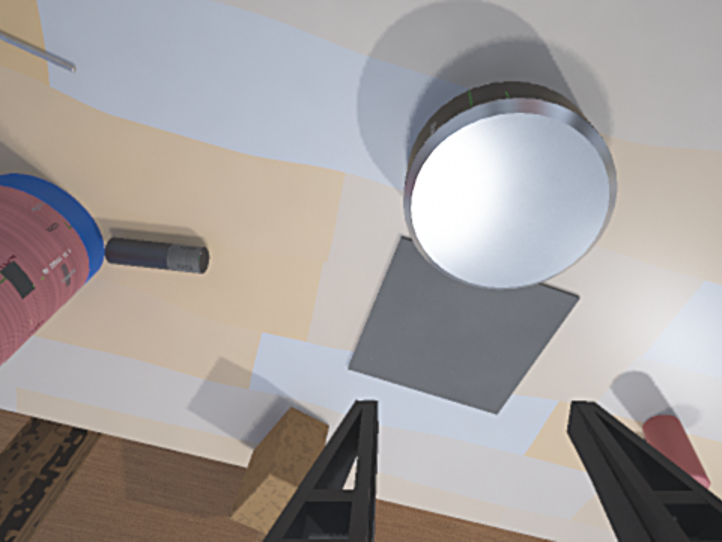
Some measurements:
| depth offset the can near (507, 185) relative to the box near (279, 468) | -4.2 inches |
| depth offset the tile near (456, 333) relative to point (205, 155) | 1.5 inches |
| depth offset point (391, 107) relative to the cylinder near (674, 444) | -2.4 inches |
